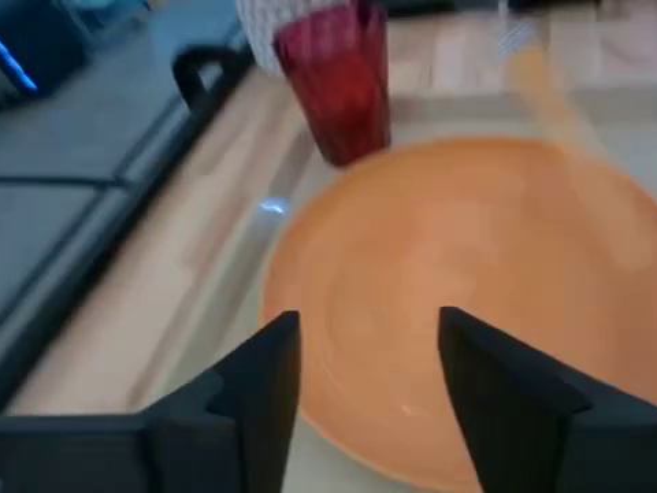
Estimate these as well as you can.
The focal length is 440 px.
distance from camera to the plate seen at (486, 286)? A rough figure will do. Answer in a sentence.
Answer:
It's roughly 11 inches from the lens.
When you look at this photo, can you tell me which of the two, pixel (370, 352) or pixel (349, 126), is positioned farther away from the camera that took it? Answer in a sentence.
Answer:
Pixel (349, 126), it's more distant.
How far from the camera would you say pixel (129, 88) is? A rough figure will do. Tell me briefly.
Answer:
Roughly 117 inches.
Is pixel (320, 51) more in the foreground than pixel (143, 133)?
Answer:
Yes.
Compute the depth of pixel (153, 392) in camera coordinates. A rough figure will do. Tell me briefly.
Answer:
11 inches or so.
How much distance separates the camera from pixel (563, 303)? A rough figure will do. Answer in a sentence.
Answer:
It's about 10 inches away.
